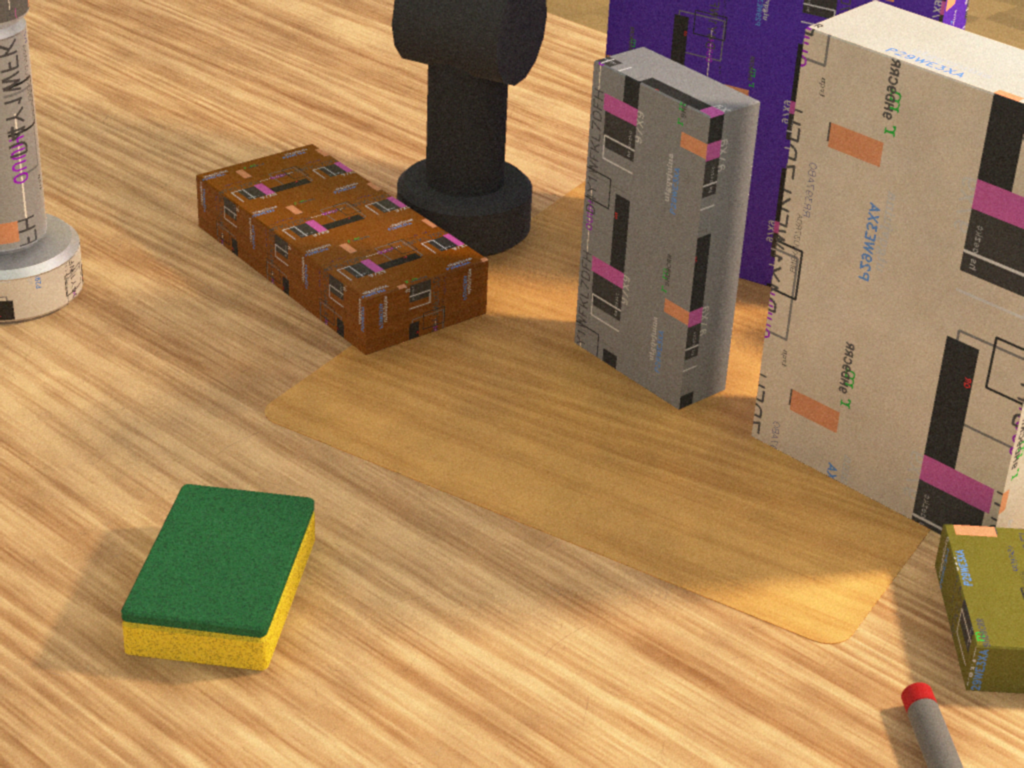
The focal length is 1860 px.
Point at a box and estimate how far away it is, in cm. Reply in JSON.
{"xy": [663, 223], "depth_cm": 97.9}
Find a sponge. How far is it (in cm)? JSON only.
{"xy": [220, 577], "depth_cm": 83.9}
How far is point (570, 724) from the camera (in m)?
0.804
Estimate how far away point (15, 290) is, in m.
1.054
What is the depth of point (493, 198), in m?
1.151
